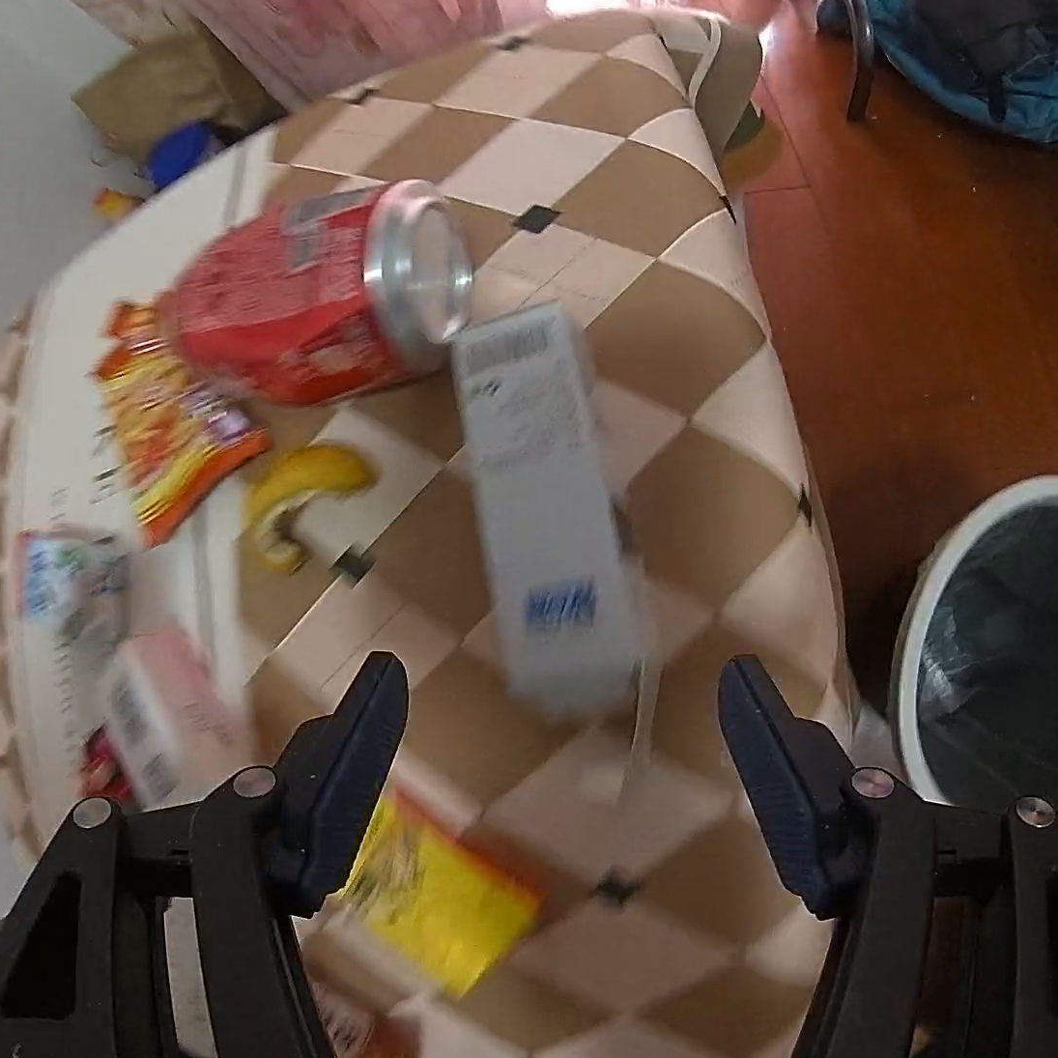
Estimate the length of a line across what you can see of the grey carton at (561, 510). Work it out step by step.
True size ≈ 3.6 cm
Edges: (479, 527), (613, 500)
Apparent size = √((613 − 479)² + (527 − 500)²) = 137 px
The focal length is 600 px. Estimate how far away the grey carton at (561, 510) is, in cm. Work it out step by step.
Depth = focal length × true size ÷ apparent size = 600 × 3.6 ÷ 137 = 15.8 cm
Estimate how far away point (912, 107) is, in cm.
60.3
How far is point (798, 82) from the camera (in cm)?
65.2
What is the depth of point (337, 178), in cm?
23.8
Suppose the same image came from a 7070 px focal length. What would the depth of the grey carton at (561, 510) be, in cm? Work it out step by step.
Depth = focal length × true size ÷ apparent size = 7070 × 3.6 ÷ 137 = 185.8 cm
